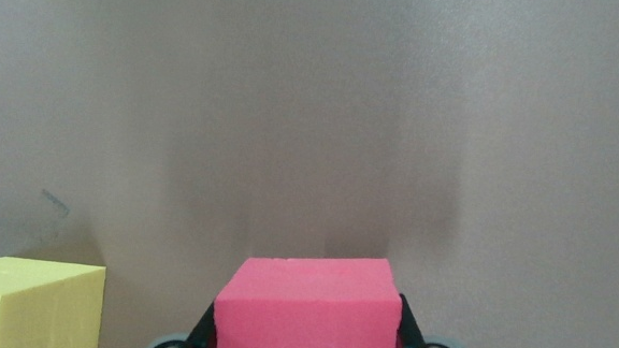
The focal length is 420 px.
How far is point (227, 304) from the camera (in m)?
0.131
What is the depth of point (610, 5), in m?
0.198
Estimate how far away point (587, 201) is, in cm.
19.3
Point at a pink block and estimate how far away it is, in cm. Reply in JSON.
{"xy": [306, 327], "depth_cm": 13.2}
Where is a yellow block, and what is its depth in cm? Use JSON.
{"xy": [46, 303], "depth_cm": 18.2}
